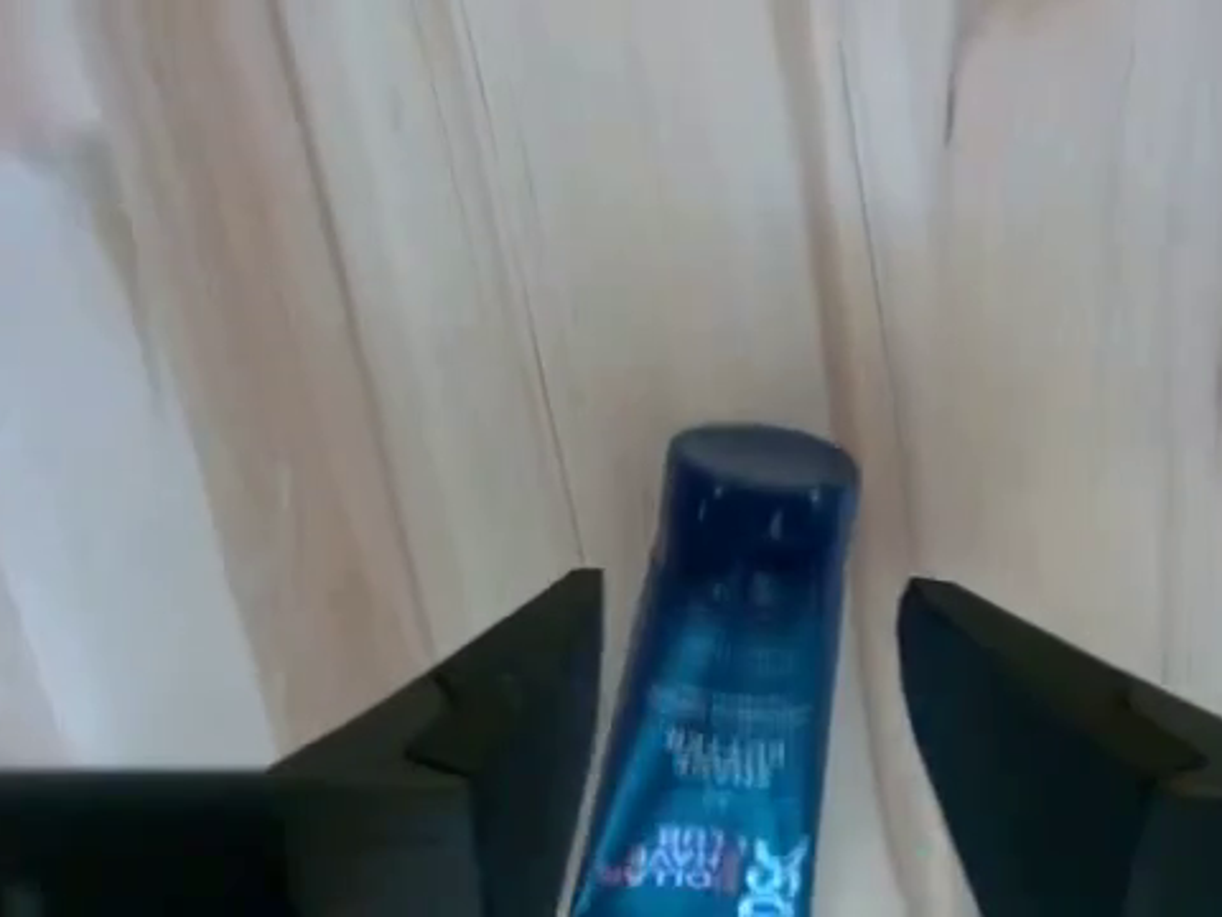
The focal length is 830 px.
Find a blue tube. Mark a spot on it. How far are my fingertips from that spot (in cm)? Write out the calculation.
Where the fingertips would meet: at (752, 602), depth ~ 10.9 cm
Blue tube: at (703, 836), depth ~ 9.7 cm
Forward = object depth - fingertip depth = 9.7 - 10.9 = -1.2 cm
Right of the fingertips ~ -0.7 cm
Down from the fingertips ~ 2.6 cm
Distance = sqrt(forward**2 + right**2 + down**2) = sqrt((-1.2)**2 + (-0.7)**2 + 2.6**2) = 2.9 cm
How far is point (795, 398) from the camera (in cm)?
13.8
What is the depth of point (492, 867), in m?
0.063
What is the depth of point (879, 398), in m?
0.137
